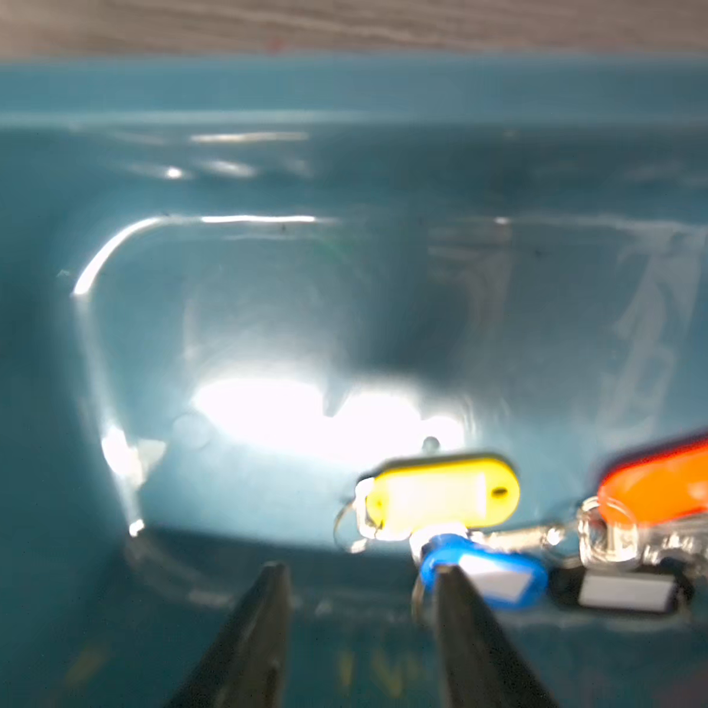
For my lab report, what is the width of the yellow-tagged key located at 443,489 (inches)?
approximately 1.0 in
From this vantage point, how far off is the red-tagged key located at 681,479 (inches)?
approximately 4.9 in
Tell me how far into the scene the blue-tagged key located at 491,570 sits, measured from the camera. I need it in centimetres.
approximately 14.0 cm
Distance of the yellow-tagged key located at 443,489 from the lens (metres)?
approximately 0.131 m
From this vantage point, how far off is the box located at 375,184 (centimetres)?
approximately 10.1 cm
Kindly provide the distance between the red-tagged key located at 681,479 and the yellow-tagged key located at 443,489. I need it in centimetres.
approximately 7.4 cm
